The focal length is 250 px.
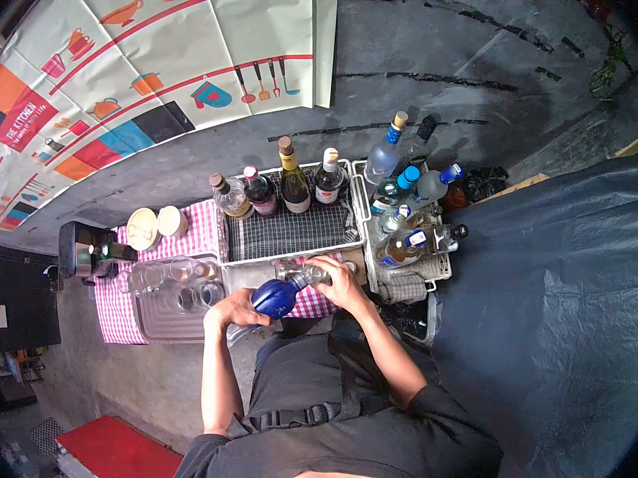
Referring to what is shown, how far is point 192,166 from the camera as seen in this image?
0.583 m

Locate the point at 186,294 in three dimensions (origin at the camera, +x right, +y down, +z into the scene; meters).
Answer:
(-0.431, 0.182, 0.706)

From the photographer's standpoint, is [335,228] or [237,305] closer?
[237,305]

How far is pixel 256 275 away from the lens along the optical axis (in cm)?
69.5

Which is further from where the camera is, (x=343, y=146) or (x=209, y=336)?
(x=343, y=146)

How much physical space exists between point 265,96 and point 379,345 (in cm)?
53.0

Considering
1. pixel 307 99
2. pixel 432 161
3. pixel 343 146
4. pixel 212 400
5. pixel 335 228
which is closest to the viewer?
pixel 212 400

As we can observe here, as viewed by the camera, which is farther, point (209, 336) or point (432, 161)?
point (432, 161)

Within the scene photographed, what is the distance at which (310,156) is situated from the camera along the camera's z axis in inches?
25.60

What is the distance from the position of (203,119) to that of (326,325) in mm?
1170

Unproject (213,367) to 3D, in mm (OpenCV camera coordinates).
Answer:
(-195, 239, 378)

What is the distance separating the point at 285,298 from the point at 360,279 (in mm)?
285

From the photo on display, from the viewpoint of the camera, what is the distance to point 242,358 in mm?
1333

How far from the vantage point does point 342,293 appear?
49.3cm

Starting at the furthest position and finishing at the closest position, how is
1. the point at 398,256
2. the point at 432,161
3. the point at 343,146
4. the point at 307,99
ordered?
the point at 432,161, the point at 343,146, the point at 398,256, the point at 307,99

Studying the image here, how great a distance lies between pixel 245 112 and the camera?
42.5 cm

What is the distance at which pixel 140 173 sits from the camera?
0.530 meters

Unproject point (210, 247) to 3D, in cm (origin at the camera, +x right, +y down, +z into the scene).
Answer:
(-36.2, 2.9, 76.9)

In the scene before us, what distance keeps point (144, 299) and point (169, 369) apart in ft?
3.378

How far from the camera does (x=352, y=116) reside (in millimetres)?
509

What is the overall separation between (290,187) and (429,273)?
50.2cm

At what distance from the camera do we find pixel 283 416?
0.250 m

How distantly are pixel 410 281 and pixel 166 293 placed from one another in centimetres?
79.2
